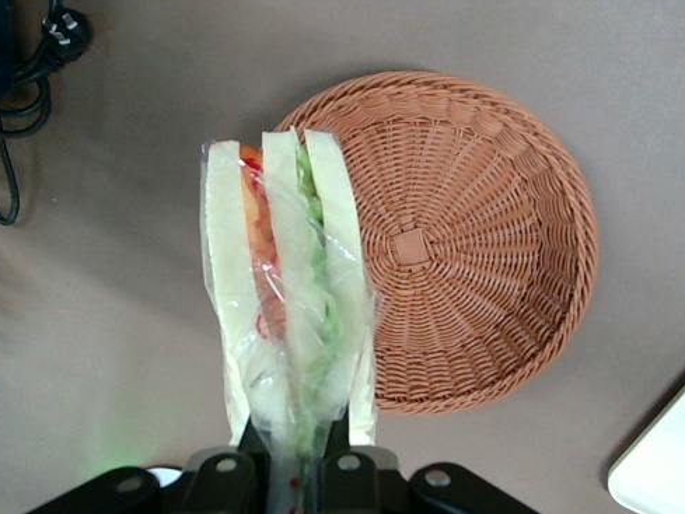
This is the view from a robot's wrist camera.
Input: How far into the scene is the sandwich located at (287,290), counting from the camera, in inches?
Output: Its depth is about 5.8 inches.
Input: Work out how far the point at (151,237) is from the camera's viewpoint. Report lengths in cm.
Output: Looks like 53.7 centimeters.
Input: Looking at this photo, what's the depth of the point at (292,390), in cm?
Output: 13.6 centimeters.
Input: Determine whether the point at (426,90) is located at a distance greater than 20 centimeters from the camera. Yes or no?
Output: Yes
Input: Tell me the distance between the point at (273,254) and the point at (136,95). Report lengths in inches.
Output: About 15.7 inches.
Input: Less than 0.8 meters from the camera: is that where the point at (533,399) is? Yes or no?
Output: Yes
